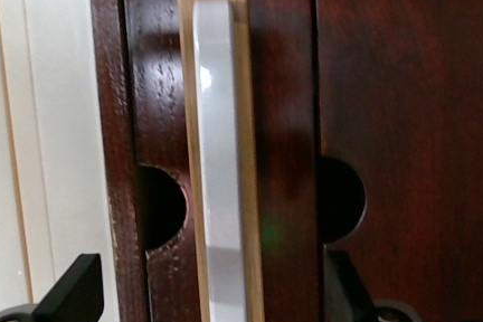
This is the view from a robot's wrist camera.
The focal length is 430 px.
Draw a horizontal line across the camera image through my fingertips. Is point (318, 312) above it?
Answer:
No.
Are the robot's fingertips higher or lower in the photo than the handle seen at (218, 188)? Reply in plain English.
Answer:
In the photo, the robot's fingertips appear lower than the handle seen at (218, 188).
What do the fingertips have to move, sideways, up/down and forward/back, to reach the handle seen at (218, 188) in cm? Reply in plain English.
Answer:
Go 0.4 cm right, 2.1 cm up and 0.0 cm forward.
